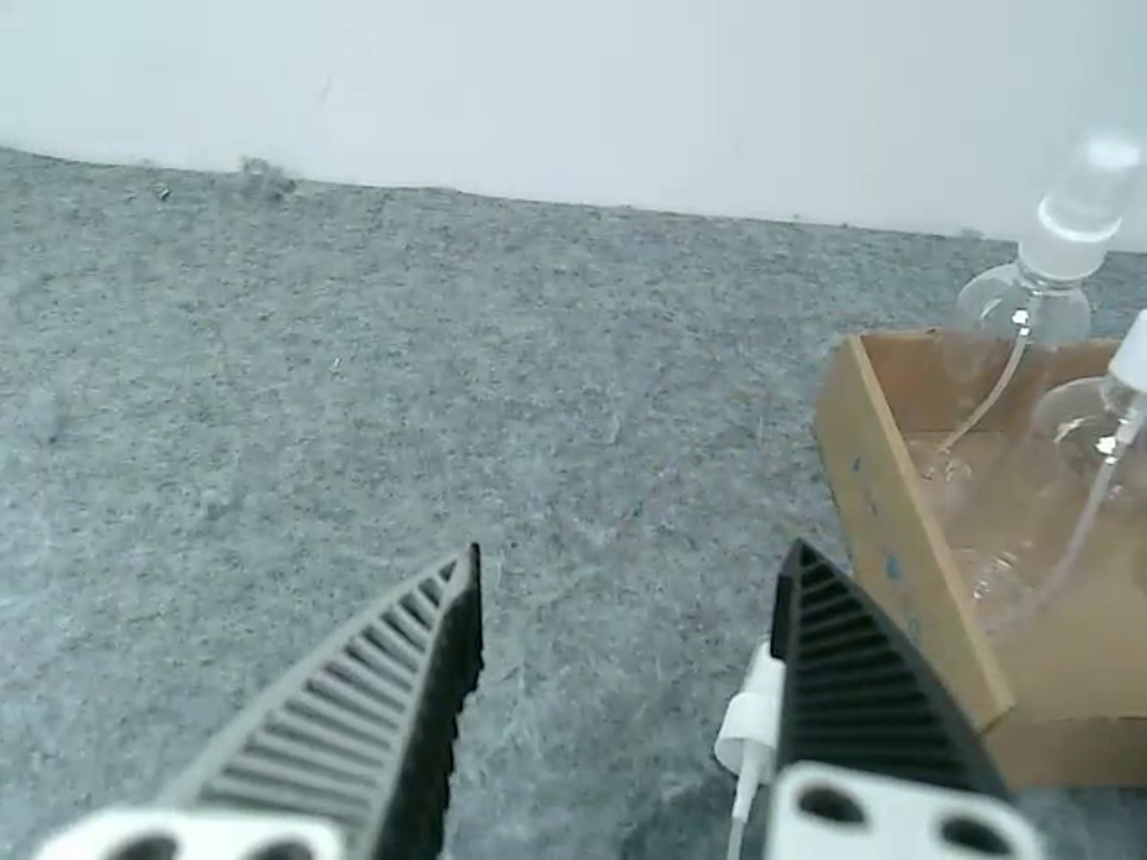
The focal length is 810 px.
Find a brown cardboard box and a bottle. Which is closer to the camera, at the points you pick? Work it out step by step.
Brown cardboard box: at (1049, 742), depth ≈ 19.7 cm
Bottle: at (1026, 309), depth ≈ 23.8 cm
Depths: 19.7 < 23.8
Answer: brown cardboard box
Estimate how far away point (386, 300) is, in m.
0.34
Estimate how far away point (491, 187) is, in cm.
43.2
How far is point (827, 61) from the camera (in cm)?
38.5
